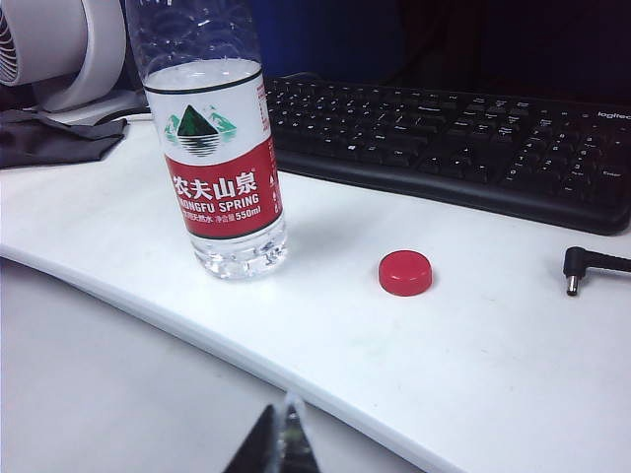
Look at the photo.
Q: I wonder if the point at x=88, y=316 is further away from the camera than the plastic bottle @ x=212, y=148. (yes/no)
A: Yes
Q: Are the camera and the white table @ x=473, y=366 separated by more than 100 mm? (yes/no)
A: Yes
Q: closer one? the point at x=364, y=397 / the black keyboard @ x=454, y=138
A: It's the point at x=364, y=397.
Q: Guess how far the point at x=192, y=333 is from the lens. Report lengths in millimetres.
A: Around 263 mm.
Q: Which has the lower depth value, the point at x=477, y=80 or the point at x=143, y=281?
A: The point at x=143, y=281, by the look of it.
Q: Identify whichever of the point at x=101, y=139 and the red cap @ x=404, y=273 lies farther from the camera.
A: The point at x=101, y=139, it's more distant.
